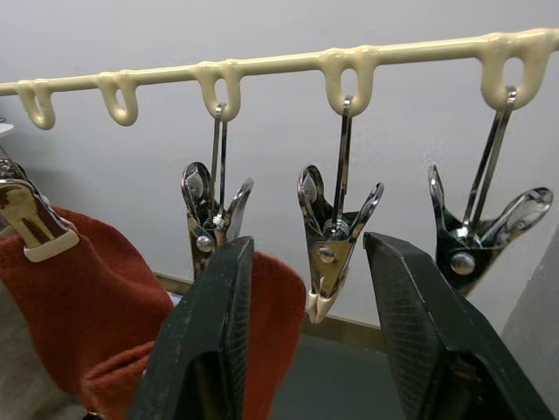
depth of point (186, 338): 6.1 cm
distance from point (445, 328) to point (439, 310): 0.4 cm
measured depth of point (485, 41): 12.6 cm
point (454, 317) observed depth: 6.4 cm
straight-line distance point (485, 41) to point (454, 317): 11.2 cm
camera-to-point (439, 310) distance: 6.5 cm
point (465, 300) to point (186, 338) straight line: 5.5 cm
